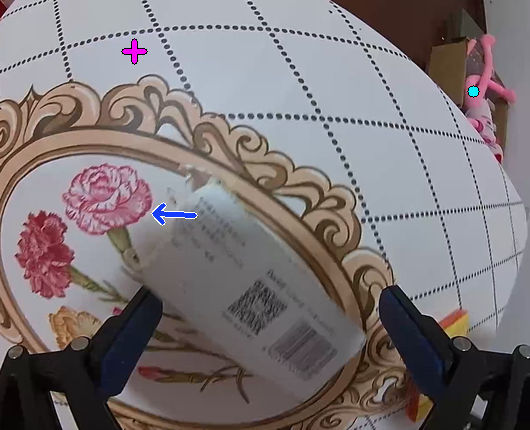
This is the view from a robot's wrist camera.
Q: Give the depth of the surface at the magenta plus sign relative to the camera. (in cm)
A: around 10.2 cm
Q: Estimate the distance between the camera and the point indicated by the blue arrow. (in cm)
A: around 10.9 cm
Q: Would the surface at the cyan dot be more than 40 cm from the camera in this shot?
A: yes
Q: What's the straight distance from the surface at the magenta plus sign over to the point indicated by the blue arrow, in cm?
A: around 8.3 cm
